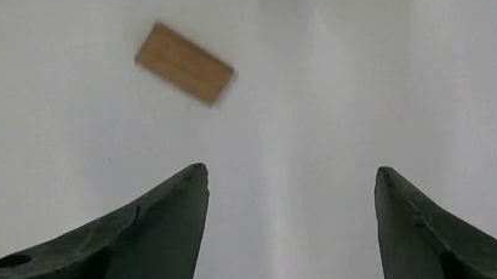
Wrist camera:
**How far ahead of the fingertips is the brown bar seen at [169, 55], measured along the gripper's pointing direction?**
~147mm

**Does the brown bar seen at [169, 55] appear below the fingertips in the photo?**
no

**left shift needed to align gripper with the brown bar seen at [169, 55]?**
yes

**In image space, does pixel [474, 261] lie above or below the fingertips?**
below

